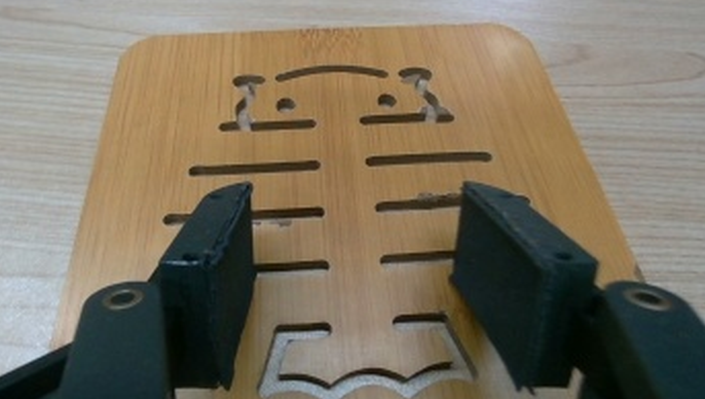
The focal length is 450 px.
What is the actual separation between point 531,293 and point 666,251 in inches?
3.00

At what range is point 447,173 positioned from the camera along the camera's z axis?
0.396ft

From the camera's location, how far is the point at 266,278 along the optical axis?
0.303 feet

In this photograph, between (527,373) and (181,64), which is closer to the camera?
(527,373)

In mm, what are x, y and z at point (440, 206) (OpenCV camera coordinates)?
(20, 2, 105)

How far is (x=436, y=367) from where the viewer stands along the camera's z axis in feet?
0.284

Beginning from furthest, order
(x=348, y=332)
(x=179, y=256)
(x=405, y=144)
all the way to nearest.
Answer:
1. (x=405, y=144)
2. (x=348, y=332)
3. (x=179, y=256)

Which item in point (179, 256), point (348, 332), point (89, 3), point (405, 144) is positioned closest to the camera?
point (179, 256)

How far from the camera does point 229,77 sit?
0.142 meters

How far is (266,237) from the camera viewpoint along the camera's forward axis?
0.318ft

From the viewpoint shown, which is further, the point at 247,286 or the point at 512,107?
the point at 512,107

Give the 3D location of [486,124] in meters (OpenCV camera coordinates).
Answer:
(0.041, -0.023, 0.140)

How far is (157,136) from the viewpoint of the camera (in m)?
0.127

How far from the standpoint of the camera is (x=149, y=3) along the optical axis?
0.531 ft

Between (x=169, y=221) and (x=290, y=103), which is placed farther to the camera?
(x=290, y=103)

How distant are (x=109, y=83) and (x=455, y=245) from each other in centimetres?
12.0

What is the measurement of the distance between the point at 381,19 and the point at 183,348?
0.138 meters

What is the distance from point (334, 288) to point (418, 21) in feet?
0.380

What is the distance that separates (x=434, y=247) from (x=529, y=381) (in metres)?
0.033

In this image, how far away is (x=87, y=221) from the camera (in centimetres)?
11.2

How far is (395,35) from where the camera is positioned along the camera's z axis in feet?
0.520

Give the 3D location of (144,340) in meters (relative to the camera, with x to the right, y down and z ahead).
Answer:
(-0.026, 0.018, 0.054)

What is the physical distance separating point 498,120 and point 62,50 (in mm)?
148
